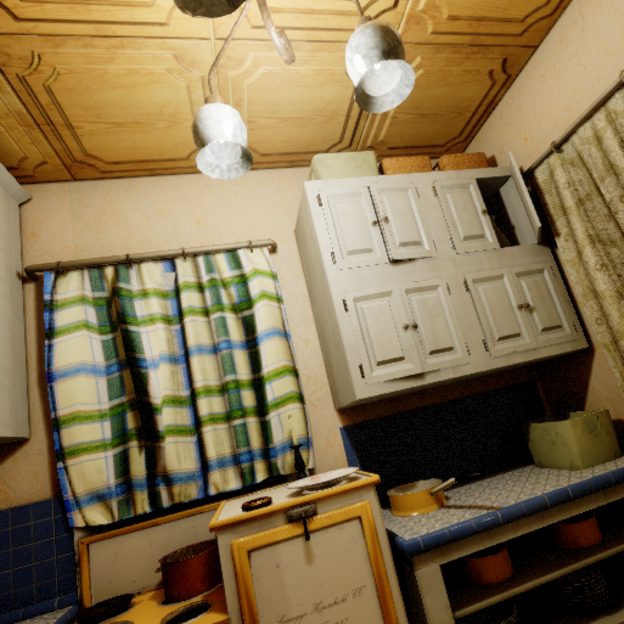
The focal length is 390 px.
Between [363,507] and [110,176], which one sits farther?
[110,176]

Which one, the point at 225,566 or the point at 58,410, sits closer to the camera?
the point at 225,566

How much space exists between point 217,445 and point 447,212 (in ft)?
5.52

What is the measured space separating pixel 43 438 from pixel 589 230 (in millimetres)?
2761

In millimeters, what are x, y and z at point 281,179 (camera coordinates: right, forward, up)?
(-184, 2553, 841)

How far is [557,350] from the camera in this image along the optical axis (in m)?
1.89

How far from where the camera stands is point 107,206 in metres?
2.33

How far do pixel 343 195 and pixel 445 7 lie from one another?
91cm

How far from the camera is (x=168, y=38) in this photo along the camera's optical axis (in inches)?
66.7

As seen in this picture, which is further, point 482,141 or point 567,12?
point 482,141

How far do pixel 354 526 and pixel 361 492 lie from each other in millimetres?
117

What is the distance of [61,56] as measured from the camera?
66.6 inches

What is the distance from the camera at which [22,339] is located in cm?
199

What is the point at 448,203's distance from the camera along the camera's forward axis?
6.88ft

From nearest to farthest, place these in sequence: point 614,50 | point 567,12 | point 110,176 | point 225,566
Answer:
point 225,566 < point 614,50 < point 567,12 < point 110,176

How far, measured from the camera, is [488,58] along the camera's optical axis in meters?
2.07

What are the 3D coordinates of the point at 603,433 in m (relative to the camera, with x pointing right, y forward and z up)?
(1.41, 1.75, -0.59)

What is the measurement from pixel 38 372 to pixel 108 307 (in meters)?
0.44

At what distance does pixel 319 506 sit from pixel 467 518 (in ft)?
1.93

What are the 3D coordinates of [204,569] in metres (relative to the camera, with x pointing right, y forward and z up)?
(-0.42, 1.53, -1.02)

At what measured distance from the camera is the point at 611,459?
1.73 metres

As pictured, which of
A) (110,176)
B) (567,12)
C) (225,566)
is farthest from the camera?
(110,176)

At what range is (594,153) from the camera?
1.68 metres
